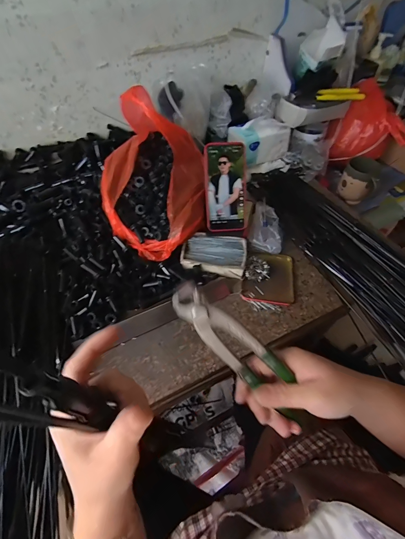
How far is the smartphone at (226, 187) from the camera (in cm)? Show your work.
Edges: (224, 142), (228, 233)
Actual size parallel to the image plane ≈ 17.8 cm
Apparent size = sqrt((228 - 224)^2 + (233 - 142)^2) = 91 px
Focal length ≈ 270 px
Depth = focal length * actual size / apparent size = 270 * 17.8 / 91 = 52.8 cm
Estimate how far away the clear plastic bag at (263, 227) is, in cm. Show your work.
Edges: (265, 202), (265, 252)
Actual size parallel to the image plane ≈ 11.0 cm
Apparent size = 252 - 202 = 50 px
Depth = focal length * actual size / apparent size = 270 * 11.0 / 50 = 59.4 cm
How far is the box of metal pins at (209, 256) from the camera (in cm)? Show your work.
Edges: (182, 248), (246, 259)
Actual size parallel to the image plane ≈ 13.3 cm
Apparent size = sqrt((246 - 182)^2 + (259 - 248)^2) = 65 px
Depth = focal length * actual size / apparent size = 270 * 13.3 / 65 = 55.2 cm
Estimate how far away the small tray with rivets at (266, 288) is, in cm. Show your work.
Edges: (241, 281), (294, 281)
Actual size parallel to the image plane ≈ 10.7 cm
Apparent size = 294 - 241 = 53 px
Depth = focal length * actual size / apparent size = 270 * 10.7 / 53 = 54.5 cm
